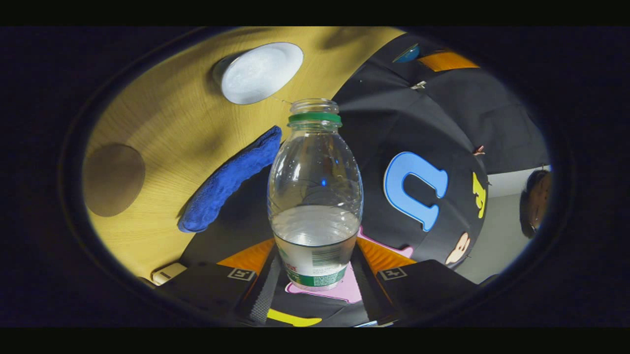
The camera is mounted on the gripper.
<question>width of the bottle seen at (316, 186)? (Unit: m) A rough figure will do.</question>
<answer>0.06</answer>
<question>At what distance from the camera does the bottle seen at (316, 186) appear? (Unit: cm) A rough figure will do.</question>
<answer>9</answer>
